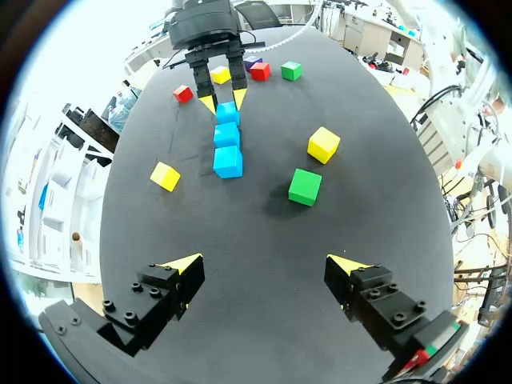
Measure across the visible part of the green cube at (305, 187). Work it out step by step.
Real span ≈ 2.9 cm
Opposite edges: (291, 183), (317, 191)
Span in pixels = √((317 - 291)² + (191 - 183)²) = 27 px
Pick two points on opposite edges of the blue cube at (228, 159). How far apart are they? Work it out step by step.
Real span ≈ 4.0 cm
Opposite edges: (228, 146), (228, 178)
Span in pixels = 178 - 146 = 32 px
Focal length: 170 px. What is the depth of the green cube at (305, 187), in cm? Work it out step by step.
Distance = focal length × real span / span in pixels = 170 × 2.9 / 27 = 18.3 cm
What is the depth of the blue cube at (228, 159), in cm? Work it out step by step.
Distance = focal length × real span / span in pixels = 170 × 4.0 / 32 = 21.2 cm
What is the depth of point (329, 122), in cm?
23.4
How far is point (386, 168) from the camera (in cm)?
19.7
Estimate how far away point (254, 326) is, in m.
0.157
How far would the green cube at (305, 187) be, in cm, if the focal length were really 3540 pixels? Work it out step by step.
Distance = focal length × real span / span in pixels = 3540 × 2.9 / 27 = 380.2 cm
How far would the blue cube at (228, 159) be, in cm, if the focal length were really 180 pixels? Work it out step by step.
Distance = focal length × real span / span in pixels = 180 × 4.0 / 32 = 22.5 cm
